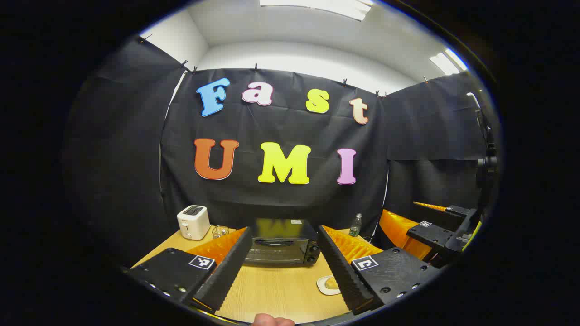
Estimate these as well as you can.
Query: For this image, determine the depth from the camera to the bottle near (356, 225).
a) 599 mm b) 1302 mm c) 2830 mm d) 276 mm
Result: a
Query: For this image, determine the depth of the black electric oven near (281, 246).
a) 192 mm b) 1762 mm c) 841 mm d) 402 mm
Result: d
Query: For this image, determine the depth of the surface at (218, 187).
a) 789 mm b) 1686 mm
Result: a
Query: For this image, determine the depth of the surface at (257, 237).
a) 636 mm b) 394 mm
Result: b
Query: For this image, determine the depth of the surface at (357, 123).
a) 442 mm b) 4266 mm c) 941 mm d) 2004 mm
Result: c
